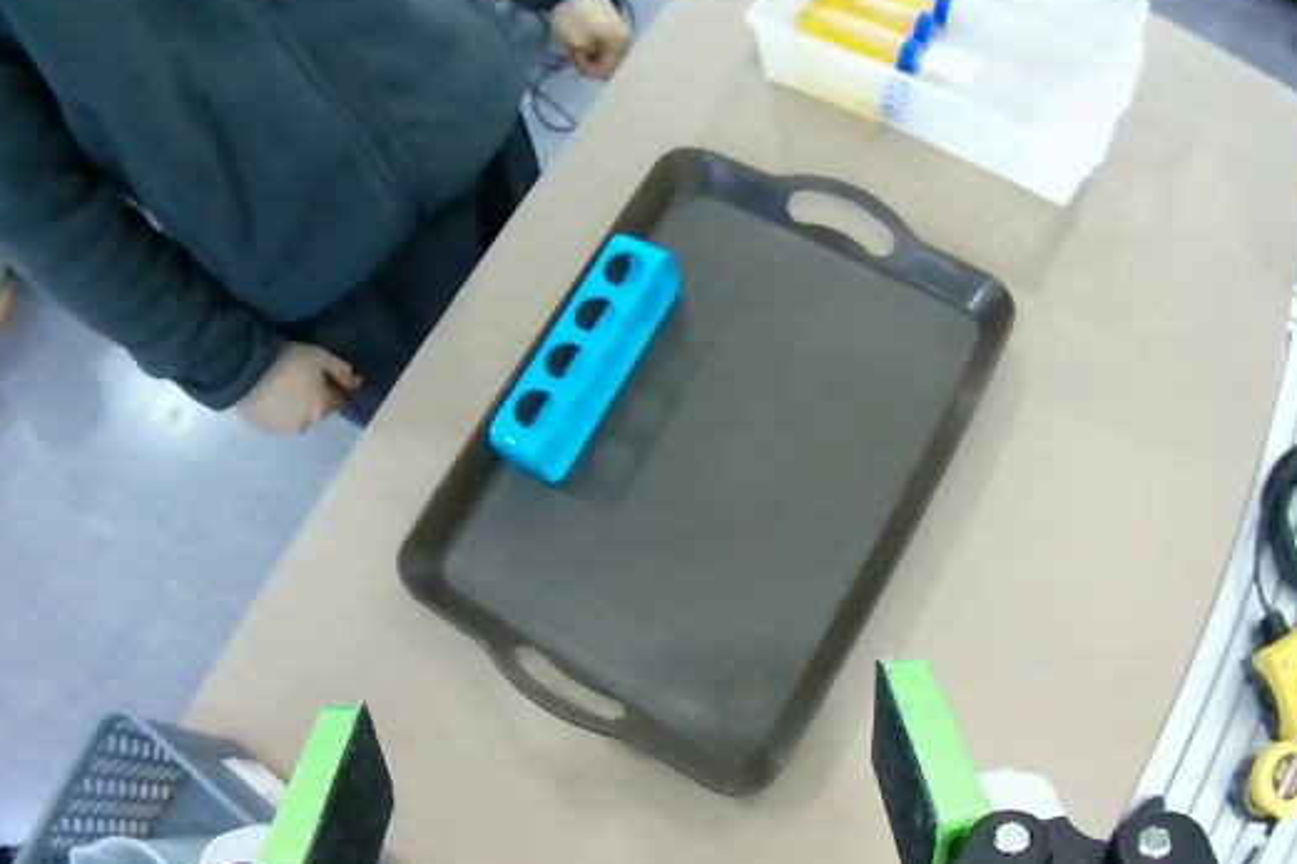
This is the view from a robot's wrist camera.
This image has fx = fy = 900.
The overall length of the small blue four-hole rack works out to 7 inches.
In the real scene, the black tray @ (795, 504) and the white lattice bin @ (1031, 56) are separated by 18 inches, point to point.
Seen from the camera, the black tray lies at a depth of 23 inches.
